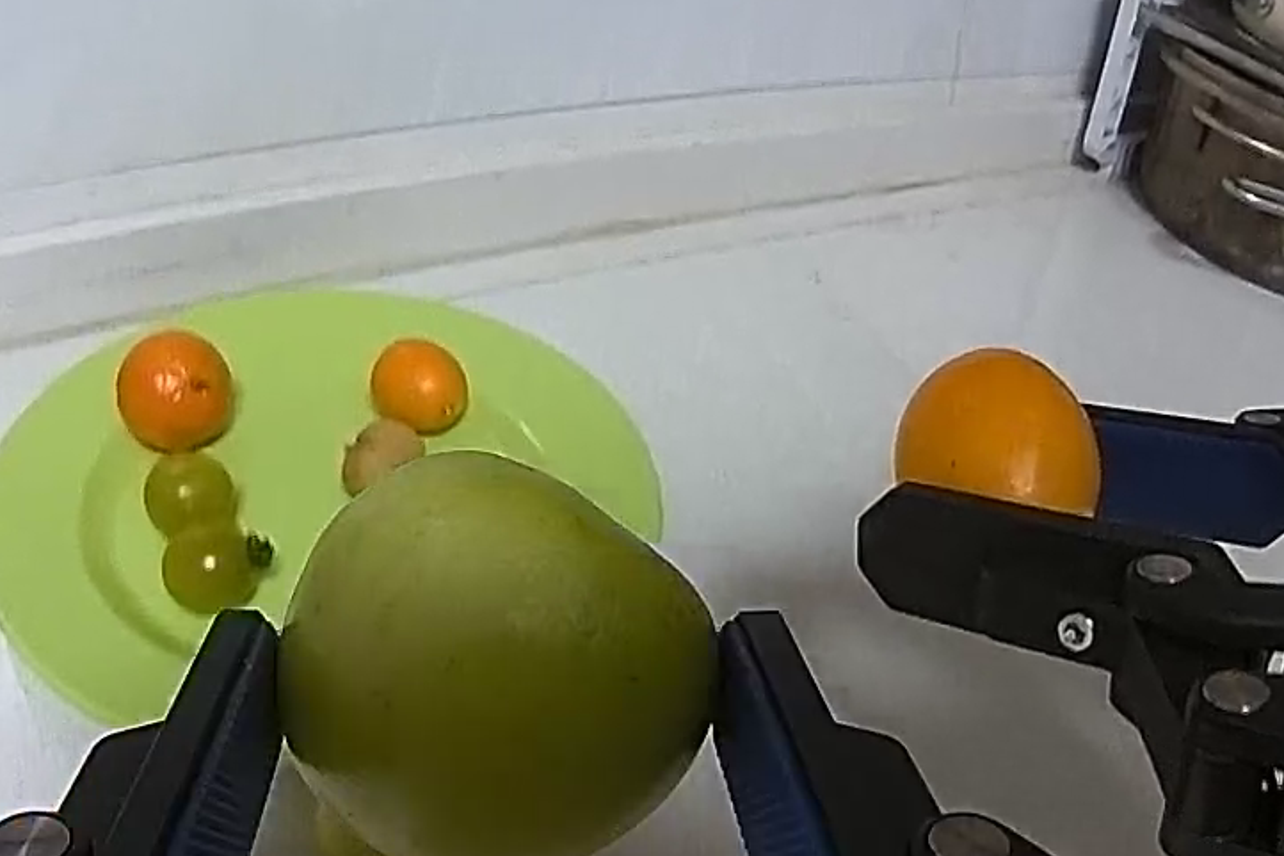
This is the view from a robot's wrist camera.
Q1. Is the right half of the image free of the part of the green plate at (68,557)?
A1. yes

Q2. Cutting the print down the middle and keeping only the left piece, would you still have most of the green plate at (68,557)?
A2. yes

